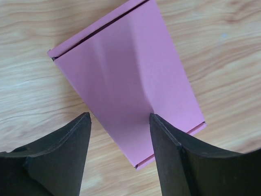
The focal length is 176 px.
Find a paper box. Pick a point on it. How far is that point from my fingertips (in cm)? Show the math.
Where the fingertips would meet: pixel (115, 118), depth ~ 14.9 cm
Paper box: pixel (130, 73), depth ~ 13.2 cm
Forward = object depth - fingertip depth = 13.2 - 14.9 = -1.7 cm
Right of the fingertips ~ 1.2 cm
Down from the fingertips ~ -3.6 cm
Distance = sqrt(forward**2 + right**2 + down**2) = sqrt((-1.7)**2 + 1.2**2 + (-3.6)**2) = 4.2 cm
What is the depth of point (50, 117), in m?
0.155
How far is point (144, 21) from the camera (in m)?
0.122
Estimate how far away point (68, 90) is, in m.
0.150
